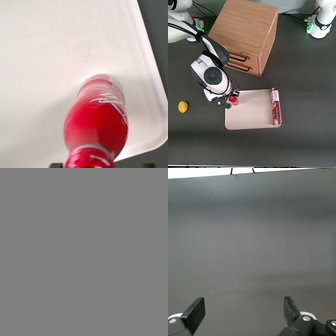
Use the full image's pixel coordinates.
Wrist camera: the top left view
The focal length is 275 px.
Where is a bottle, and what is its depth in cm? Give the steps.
Position in the image: (96, 122)
Opposite edges: (65, 140), (126, 140)
Apparent span = 126 - 65 = 61 px
Actual span ≈ 4.0 cm
Distance = focal length * actual span / apparent span = 275 * 4.0 / 61 = 18.0 cm
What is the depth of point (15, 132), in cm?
30.5
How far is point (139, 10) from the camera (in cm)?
28.6
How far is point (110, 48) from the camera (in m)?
0.291
